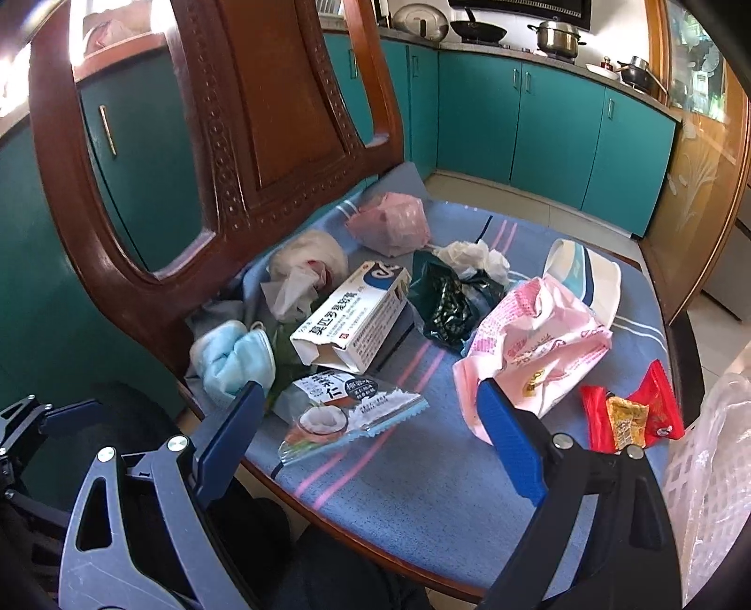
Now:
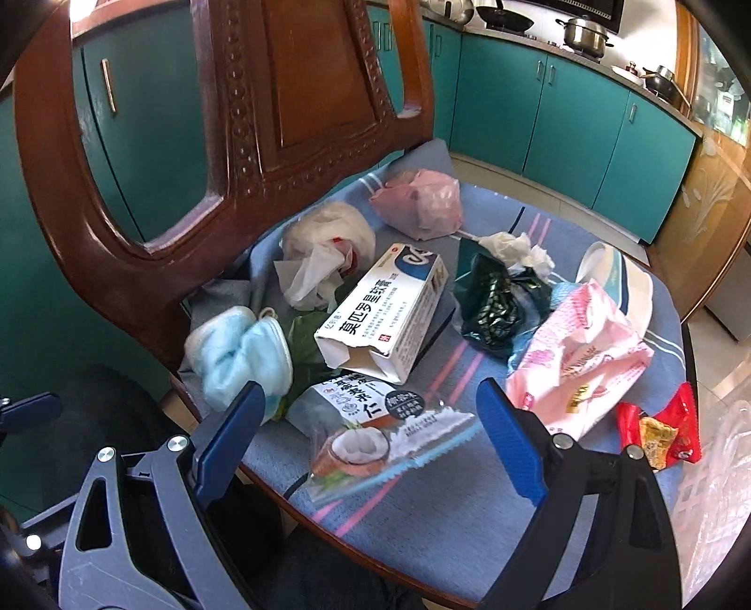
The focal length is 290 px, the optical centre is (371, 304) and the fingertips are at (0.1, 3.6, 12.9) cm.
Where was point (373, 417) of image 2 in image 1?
[334, 397]
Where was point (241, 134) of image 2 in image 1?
[226, 179]
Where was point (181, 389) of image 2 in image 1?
[187, 395]
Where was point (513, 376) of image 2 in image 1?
[461, 363]
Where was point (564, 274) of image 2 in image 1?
[530, 273]
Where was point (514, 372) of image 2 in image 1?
[463, 360]
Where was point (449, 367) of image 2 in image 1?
[414, 364]
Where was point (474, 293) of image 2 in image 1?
[430, 296]
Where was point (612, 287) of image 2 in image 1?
[575, 279]
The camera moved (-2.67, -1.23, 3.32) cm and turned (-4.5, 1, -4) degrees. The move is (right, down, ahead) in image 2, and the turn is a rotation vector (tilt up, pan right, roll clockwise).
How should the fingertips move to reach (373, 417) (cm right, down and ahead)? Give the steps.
Match in image 1: (334, 397)
Lens distortion: small
Without the rotation = (334, 397) rotated by (4.5, -1, 4) degrees = (324, 370)
Shift in x = 324 - 373 = -49 px
Pixels from centre = 324 - 371 = -47 px
Depth = (focal length * move right - pixels from centre * move ahead) / shift = (290 * (-2.67) - (-47) * 3.32) / (-49) = (-774.3 - (-156.04)) / (-49) = -618.26 / (-49) = 12.6 cm
Right of the camera ≈ 0.1 cm
Down from the camera ≈ 5.2 cm
Offset = (right, down, depth) - fingertips = (0.1, 5.2, 12.6) - (0.1, 3.6, 12.9) = (0.0, 1.6, -0.3) cm
Between the fingers? maybe
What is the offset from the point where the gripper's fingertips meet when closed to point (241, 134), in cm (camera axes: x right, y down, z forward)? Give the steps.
Match in image 1: (226, 179)
Lens distortion: too large to triangulate
Depth ≈ 14.9 cm
Right of the camera ≈ -8.3 cm
Down from the camera ≈ -10.9 cm
Offset = (right, down, depth) - fingertips = (-8.3, -10.9, 14.9) - (0.1, 3.6, 12.9) = (-8.4, -14.5, 2.0) cm
Between the fingers? no
